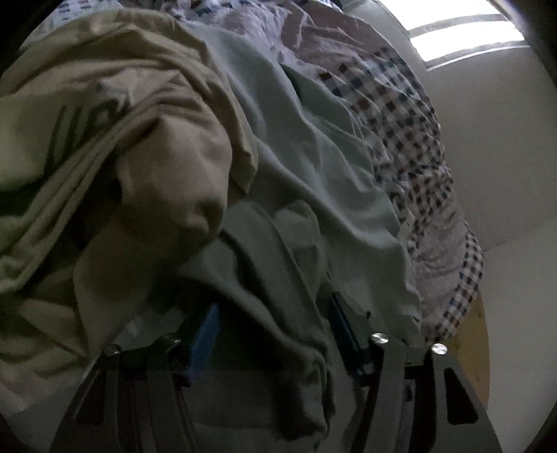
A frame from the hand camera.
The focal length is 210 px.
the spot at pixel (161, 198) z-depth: 7.9cm
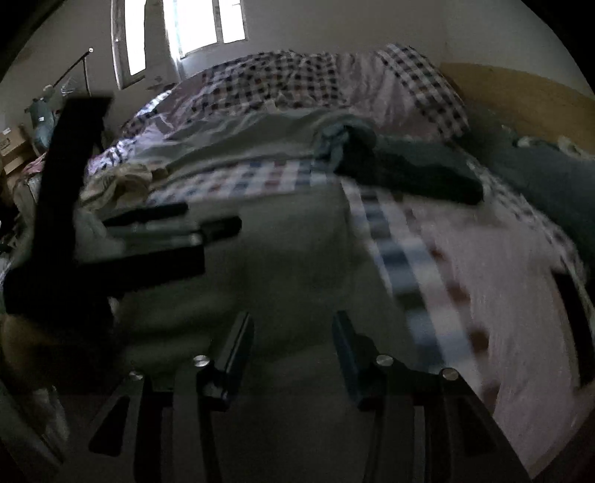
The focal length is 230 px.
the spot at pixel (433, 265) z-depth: 18.3cm
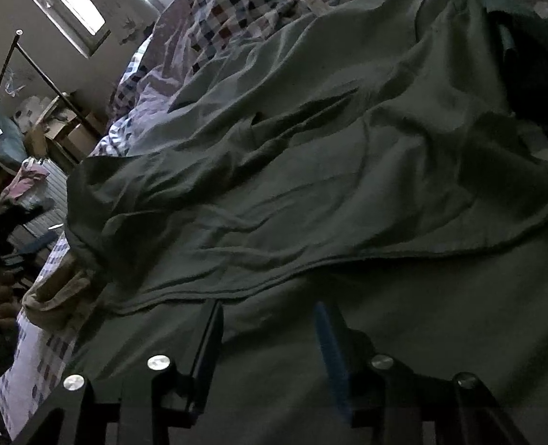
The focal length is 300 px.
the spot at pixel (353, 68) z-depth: 32.0cm
